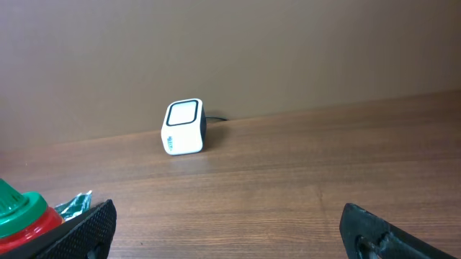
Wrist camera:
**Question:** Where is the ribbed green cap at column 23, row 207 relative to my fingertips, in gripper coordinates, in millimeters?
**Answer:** 226 millimetres to the left, then 114 millimetres down, then 122 millimetres forward

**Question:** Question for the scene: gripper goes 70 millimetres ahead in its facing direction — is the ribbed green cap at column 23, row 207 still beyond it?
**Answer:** Yep

